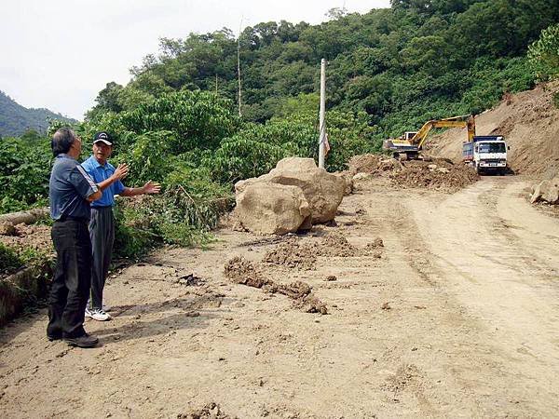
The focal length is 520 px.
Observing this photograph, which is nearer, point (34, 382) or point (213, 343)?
point (34, 382)

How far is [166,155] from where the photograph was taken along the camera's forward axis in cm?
1221

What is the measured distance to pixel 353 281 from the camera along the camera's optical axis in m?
7.41

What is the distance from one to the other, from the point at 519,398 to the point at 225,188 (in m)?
10.2

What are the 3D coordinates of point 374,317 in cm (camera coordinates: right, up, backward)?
(105, -119, -577)

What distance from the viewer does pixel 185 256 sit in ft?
29.1

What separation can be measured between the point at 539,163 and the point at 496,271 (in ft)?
78.9

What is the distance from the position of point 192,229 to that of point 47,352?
5.59 m

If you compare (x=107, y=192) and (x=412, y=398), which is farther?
(x=107, y=192)

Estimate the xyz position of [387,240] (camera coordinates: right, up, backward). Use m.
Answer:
(2.20, -0.64, -10.74)

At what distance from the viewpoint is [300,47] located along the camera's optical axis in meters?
75.9

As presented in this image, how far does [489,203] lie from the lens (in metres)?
17.1

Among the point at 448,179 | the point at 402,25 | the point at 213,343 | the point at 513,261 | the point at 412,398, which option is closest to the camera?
the point at 412,398

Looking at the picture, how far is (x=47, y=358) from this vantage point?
4488mm

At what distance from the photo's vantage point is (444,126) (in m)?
29.7

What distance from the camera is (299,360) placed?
450 centimetres

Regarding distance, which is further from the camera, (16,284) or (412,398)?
(16,284)

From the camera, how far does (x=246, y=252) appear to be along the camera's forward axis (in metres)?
9.25

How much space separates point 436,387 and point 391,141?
27.4m

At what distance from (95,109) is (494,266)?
3867 cm

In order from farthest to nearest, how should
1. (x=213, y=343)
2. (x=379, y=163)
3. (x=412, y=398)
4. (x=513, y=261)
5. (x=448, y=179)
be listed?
(x=379, y=163)
(x=448, y=179)
(x=513, y=261)
(x=213, y=343)
(x=412, y=398)

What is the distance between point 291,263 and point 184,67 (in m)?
57.2

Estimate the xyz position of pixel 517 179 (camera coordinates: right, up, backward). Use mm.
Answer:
(11629, 1479, -25641)
